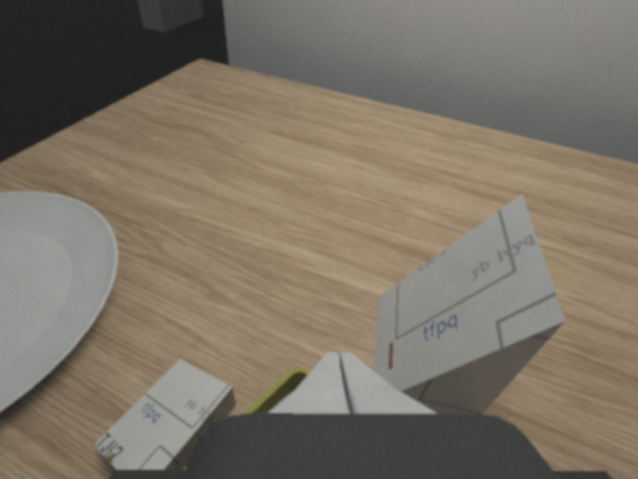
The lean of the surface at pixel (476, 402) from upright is 0 deg.
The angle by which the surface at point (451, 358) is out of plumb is 27 deg.
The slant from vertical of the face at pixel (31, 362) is 71 deg.
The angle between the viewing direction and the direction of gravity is 43 deg.
